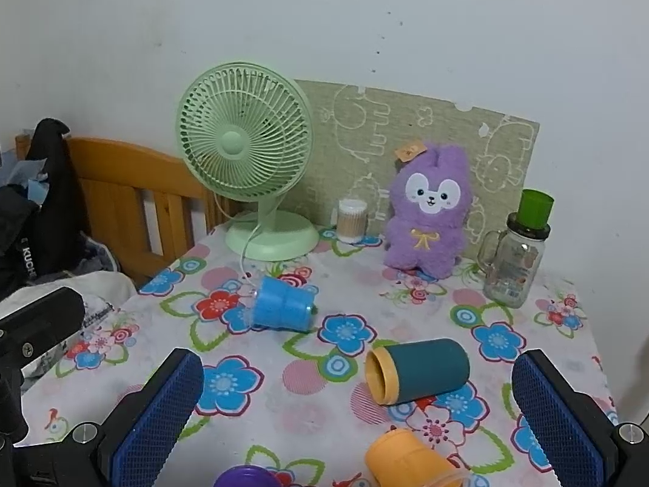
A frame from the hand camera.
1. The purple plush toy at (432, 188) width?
About 12.9 cm
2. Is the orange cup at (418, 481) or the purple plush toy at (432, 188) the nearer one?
The orange cup
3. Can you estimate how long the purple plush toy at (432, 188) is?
About 21.2 cm
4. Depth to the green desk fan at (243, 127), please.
About 48.1 cm
